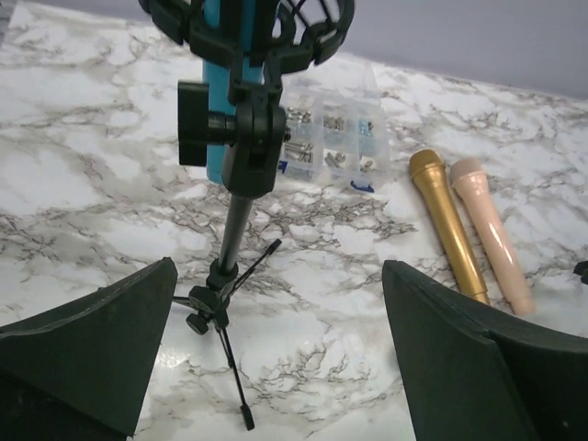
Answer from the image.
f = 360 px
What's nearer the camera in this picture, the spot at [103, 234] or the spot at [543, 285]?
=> The spot at [103, 234].
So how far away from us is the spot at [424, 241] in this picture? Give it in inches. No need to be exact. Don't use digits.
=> Twenty inches.
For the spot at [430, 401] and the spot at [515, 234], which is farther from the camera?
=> The spot at [515, 234].
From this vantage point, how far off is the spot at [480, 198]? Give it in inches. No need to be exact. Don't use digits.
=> Twenty inches.
